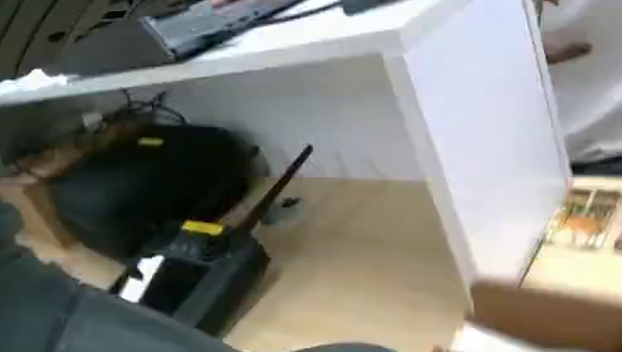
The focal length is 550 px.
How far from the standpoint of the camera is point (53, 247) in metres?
0.864

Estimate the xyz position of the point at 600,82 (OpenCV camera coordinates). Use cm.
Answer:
(35.4, -11.4, 62.8)

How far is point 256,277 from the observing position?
0.592 metres

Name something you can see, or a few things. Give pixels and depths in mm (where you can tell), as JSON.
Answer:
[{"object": "walkie-talkie", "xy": [199, 269], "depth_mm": 578}, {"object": "white stand", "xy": [468, 99]}]

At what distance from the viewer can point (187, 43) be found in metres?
0.422

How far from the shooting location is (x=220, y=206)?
721 mm

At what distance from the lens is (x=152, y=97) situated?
84.3cm

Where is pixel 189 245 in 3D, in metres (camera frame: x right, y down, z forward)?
(-0.128, 0.074, 0.610)

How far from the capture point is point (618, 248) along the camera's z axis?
1.454 ft

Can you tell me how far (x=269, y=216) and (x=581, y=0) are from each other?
0.456 m

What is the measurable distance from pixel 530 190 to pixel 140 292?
1.300 feet

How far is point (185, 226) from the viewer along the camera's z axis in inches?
25.33

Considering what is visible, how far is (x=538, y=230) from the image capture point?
481 mm
